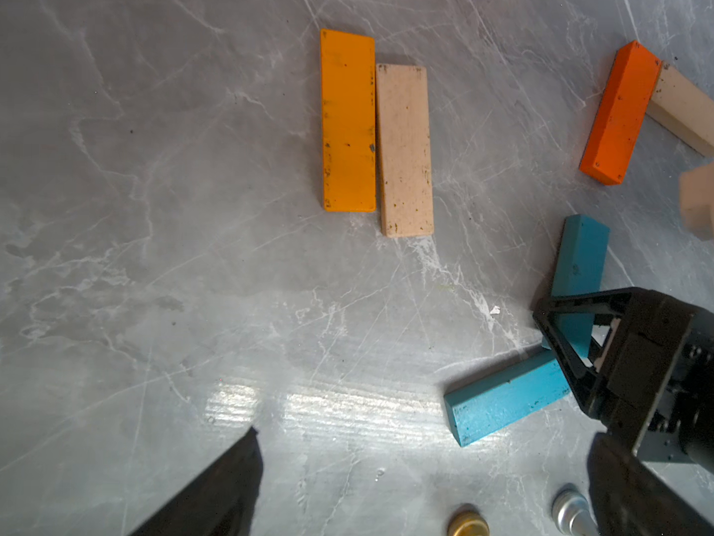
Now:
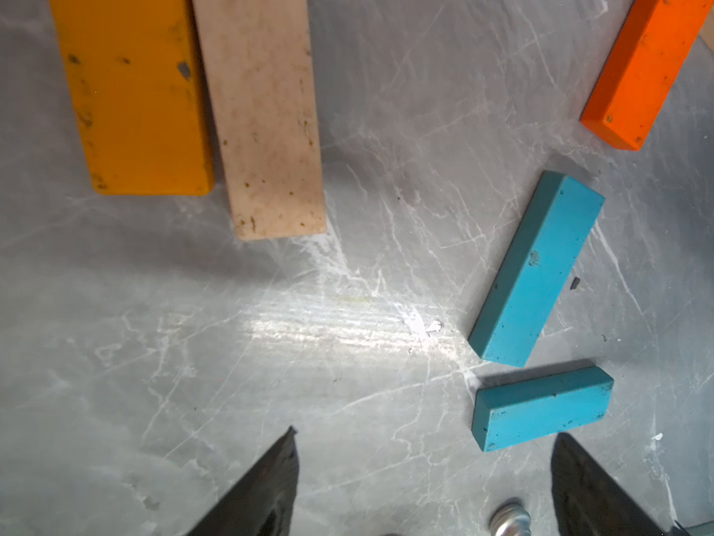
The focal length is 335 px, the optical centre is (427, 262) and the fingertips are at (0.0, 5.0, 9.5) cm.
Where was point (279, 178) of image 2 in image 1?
[411, 201]
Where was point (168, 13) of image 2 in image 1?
[368, 122]
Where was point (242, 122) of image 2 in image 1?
[395, 172]
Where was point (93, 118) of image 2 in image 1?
[331, 171]
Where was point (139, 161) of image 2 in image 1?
[347, 192]
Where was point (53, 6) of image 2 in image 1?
[317, 124]
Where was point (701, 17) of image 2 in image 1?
[644, 104]
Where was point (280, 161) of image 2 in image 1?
[412, 192]
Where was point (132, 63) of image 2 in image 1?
[350, 145]
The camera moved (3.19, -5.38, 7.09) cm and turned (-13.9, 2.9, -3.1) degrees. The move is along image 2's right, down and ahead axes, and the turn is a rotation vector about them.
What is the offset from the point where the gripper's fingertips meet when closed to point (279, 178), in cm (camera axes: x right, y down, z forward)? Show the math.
Same point in image 1: (411, 201)
Lens distortion: small
With the camera's turn undone = (411, 201) rotated by (13.9, -2.9, 3.1) degrees = (398, 110)
Shift in x = 398 − 279 = 119 px
Pixels from centre = 398 − 427 = -29 px
Depth = (focal length × move right − pixels from centre × move ahead) / shift = (335 × 3.19 − (-29) × 7.09) / 119 = (1068.65 − (-205.61)) / 119 = 1274.26 / 119 = 10.7 cm
Right of the camera ≈ -4.8 cm
Down from the camera ≈ -2.5 cm
From the fingertips = (right, down, depth) − fingertips = (-4.8, -2.5, 10.7) − (0.0, 5.0, 9.5) = (-4.8, -7.5, 1.2) cm
Between the fingers? no
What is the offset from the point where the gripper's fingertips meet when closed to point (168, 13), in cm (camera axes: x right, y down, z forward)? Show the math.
Same point in image 1: (368, 122)
Lens distortion: small
With the camera's turn undone = (368, 122) rotated by (13.9, -2.9, 3.1) degrees = (351, 7)
Shift in x = 351 − 168 = 183 px
Pixels from centre = 351 − 427 = -76 px
Depth = (focal length × move right − pixels from centre × move ahead) / shift = (335 × 3.19 − (-76) × 7.09) / 183 = (1068.65 − (-538.84)) / 183 = 1607.49 / 183 = 8.8 cm
Right of the camera ≈ -6.8 cm
Down from the camera ≈ -6.2 cm
From the fingertips = (right, down, depth) − fingertips = (-6.8, -6.2, 8.8) − (0.0, 5.0, 9.5) = (-6.8, -11.2, -0.7) cm
Between the fingers? no
